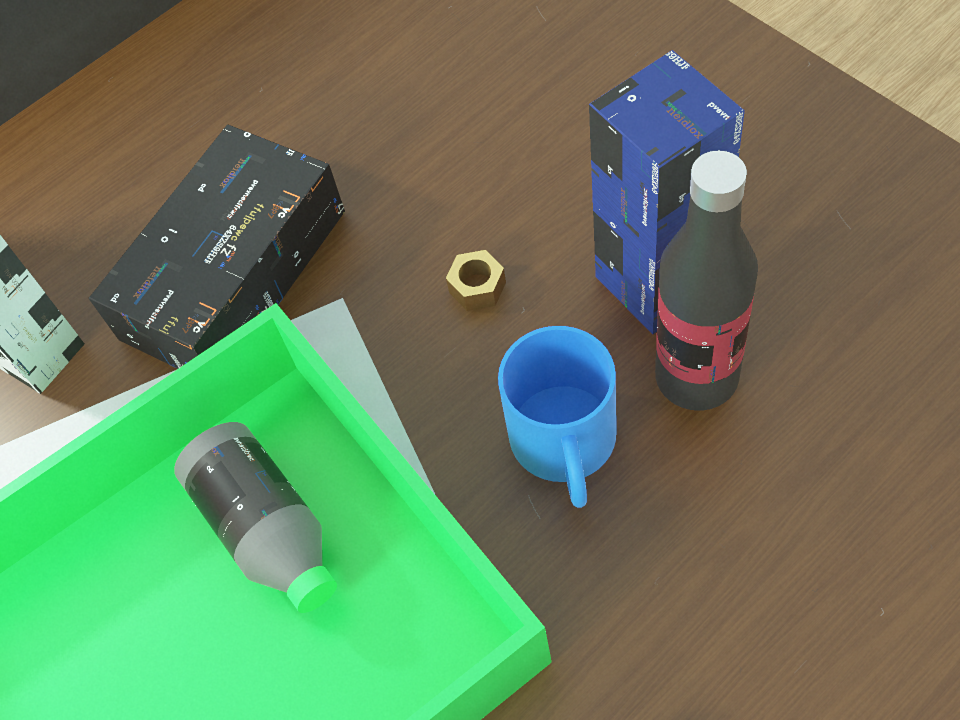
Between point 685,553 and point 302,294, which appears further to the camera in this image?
point 302,294

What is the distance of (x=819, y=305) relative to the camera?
0.877m

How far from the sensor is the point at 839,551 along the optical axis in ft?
2.571

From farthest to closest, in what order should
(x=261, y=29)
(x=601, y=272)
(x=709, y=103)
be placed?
(x=261, y=29), (x=601, y=272), (x=709, y=103)

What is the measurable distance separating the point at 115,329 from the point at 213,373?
0.120 m

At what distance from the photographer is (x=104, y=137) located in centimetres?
103.4

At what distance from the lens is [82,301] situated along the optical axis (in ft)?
3.115

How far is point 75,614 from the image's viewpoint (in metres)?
0.815

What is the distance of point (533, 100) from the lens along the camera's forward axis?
39.49 inches

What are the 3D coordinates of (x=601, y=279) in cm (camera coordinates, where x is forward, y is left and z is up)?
(90.1, -9.2, 6.1)

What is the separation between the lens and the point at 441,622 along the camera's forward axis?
0.785 m

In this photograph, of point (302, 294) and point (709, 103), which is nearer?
point (709, 103)

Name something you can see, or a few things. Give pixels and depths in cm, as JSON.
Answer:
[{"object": "bottle", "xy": [256, 513], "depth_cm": 77.2}, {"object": "mug", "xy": [560, 394], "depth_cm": 85.8}]

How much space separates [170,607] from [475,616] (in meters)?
0.209

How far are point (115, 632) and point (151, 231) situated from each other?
11.62 inches

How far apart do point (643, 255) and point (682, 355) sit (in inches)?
2.94

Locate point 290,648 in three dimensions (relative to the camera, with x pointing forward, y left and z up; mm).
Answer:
(787, 125, -190)

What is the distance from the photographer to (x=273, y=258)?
89.3 cm
